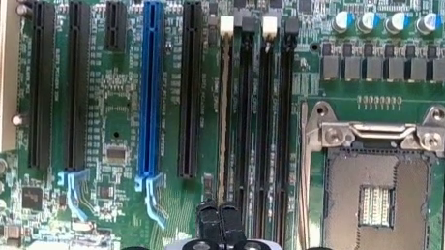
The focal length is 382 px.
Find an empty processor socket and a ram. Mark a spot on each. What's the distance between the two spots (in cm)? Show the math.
Empty processor socket: at (377, 197), depth ≈ 19.0 cm
Ram: at (224, 115), depth ≈ 19.3 cm
Difference across the image ≈ 8.7 cm
Depth difference = 19.3 - 19.0 = 0.3 cm
Total distance = √(difference across the image² + depth difference²) = √(8.7² + 0.3²) = 8.7 cm
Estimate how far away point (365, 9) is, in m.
0.192
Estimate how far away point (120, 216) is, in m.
0.207
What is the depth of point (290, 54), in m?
0.192
